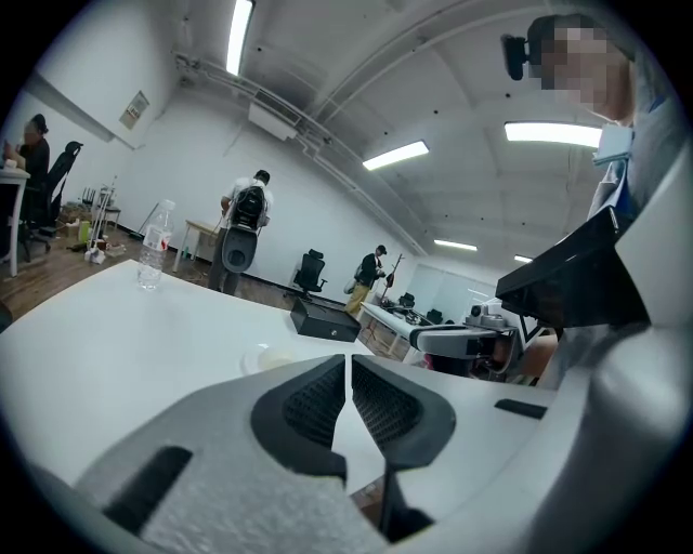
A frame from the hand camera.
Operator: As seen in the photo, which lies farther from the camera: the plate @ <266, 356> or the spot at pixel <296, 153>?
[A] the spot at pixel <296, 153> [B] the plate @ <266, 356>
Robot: A
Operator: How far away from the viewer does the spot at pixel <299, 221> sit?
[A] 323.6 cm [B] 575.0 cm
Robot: A
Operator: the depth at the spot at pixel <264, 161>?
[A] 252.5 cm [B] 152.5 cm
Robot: A
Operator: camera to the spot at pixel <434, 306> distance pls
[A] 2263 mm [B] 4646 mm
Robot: B
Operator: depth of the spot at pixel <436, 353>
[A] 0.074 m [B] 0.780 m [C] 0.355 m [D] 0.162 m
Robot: D
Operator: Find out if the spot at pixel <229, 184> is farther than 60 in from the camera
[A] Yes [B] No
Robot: A
